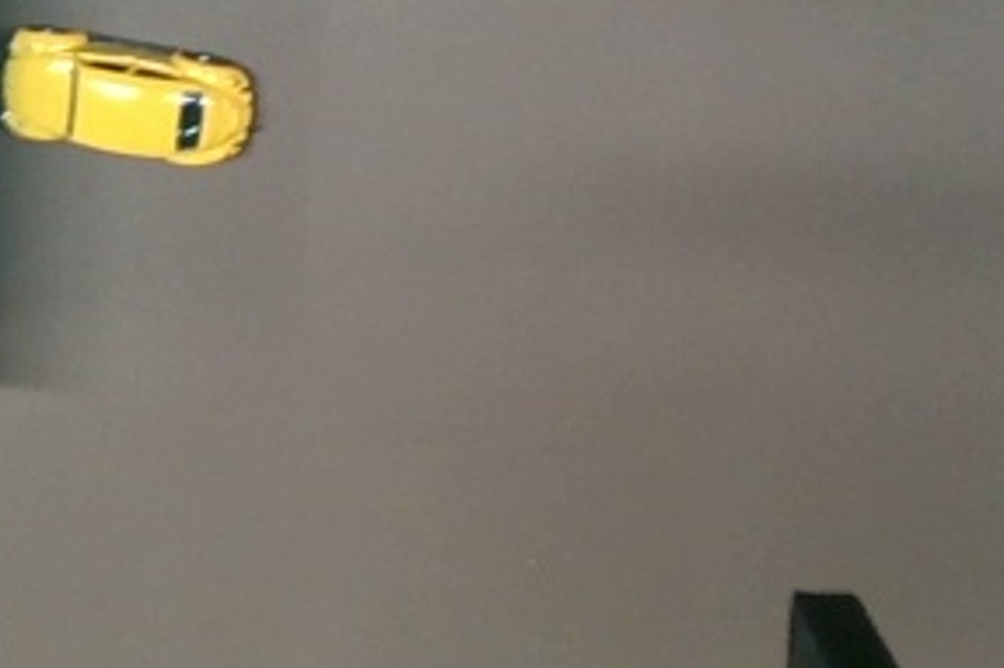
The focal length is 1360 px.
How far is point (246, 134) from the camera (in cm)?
59.1
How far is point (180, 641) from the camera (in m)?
0.68
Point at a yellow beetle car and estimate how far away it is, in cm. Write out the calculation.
Pixel: (89, 89)
Edge pixels: (0, 76), (252, 119)
Span in the image = sqrt((252 - 0)^2 + (119 - 76)^2) = 256 px
True span ≈ 10.8 cm
Depth = focal length * true span / span in the image = 1360 * 10.8 / 256 = 57.4 cm
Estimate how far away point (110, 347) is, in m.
0.64
